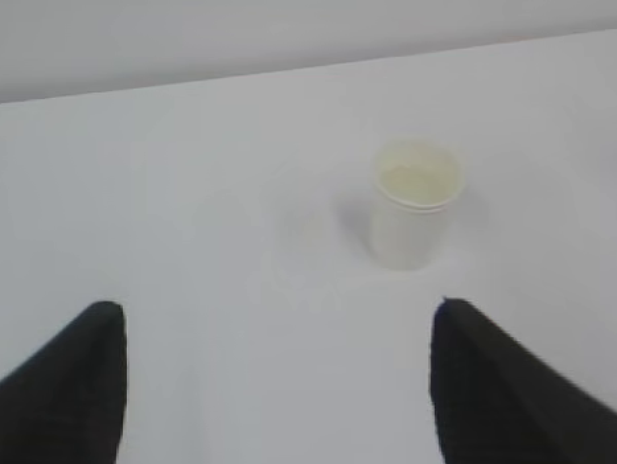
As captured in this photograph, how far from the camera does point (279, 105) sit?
26.03 inches

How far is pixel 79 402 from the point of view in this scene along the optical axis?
0.10 metres

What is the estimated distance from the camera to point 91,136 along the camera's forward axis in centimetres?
61.7

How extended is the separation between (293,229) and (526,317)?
7.46 inches

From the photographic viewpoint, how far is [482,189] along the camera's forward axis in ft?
1.93

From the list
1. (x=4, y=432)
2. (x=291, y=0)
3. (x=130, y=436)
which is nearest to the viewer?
(x=4, y=432)

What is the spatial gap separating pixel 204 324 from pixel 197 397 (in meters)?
0.06

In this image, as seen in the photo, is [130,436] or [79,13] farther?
[79,13]

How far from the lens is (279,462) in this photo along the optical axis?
41.5cm

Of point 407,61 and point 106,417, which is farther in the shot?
point 407,61

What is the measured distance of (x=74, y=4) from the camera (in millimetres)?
624

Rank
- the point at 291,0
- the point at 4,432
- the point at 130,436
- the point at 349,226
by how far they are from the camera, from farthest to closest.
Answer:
the point at 291,0, the point at 349,226, the point at 130,436, the point at 4,432

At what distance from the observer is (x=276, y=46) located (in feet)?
2.35

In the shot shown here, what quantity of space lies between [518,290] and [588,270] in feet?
0.20

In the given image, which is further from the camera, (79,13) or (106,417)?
(79,13)

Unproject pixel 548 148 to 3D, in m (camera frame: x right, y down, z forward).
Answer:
(0.227, -0.080, 0.629)

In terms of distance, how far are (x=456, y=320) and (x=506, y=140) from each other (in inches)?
22.02

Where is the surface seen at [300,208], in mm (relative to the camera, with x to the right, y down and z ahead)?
(-7, -21, 564)

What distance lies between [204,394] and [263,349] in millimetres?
52

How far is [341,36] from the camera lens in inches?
28.50

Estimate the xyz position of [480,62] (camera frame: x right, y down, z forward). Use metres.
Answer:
(0.190, -0.188, 0.724)

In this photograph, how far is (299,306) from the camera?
1.623 feet

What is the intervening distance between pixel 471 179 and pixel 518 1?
0.27 meters
